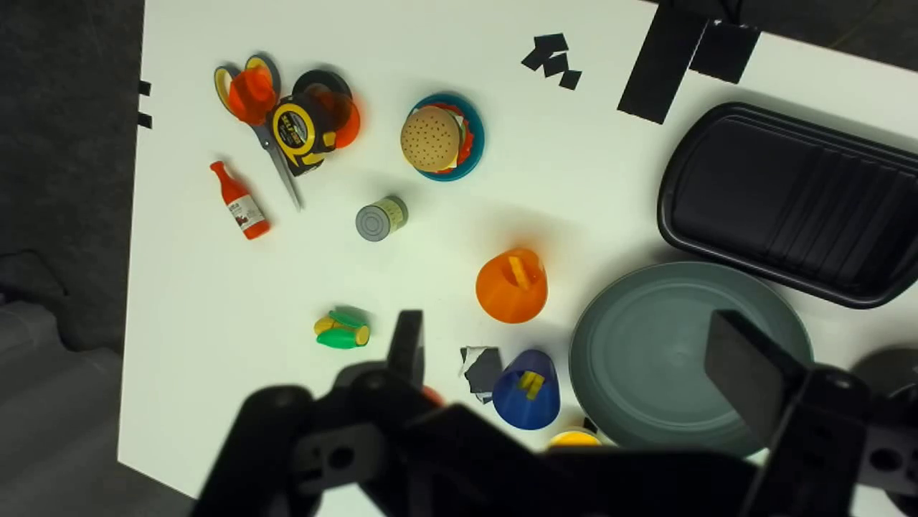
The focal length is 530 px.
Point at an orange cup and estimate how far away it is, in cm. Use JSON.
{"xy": [510, 287], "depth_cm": 63.6}
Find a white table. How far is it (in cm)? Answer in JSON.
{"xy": [272, 287], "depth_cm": 74.4}
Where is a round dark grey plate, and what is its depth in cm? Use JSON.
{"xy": [646, 345], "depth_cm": 62.3}
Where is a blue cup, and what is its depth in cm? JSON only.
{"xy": [527, 406], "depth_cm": 63.2}
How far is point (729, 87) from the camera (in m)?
0.527
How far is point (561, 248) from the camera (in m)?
0.620
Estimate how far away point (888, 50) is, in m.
1.084
